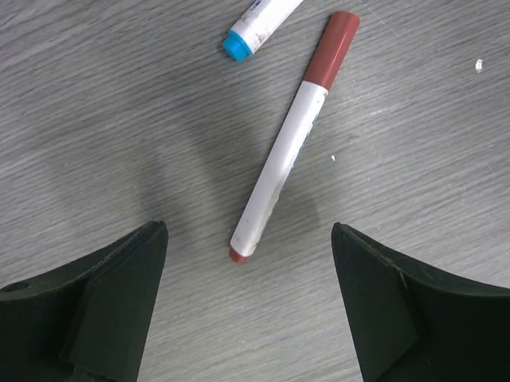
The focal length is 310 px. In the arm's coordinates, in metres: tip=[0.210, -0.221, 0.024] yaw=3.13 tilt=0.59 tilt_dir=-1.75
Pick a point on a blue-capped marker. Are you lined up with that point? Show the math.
Blue-capped marker: pixel (266, 15)
Spot straight below the gripper: (248, 229)
Offset right in the picture: about 0.008 m
Offset up in the picture: about 0.092 m
Picture right, in the arm's axes = (cos(yaw), sin(yaw)) = (cos(3.13), sin(3.13)) = (-1.000, 0.012)
Picture up, in the arm's axes = (-sin(yaw), cos(yaw)) = (-0.012, -1.000)
Move = offset right * picture right + offset up * picture up = 0.008 * (-1.000, 0.012) + 0.092 * (-0.012, -1.000) = (-0.009, -0.092) m
New position = tip + move = (0.210, -0.221) + (-0.009, -0.092) = (0.201, -0.313) m
Length of the move = sqrt((-0.009)^2 + (-0.092)^2) = 0.092 m
Lined up (within 0.02 m)? 0.092 >= 0.02, so no
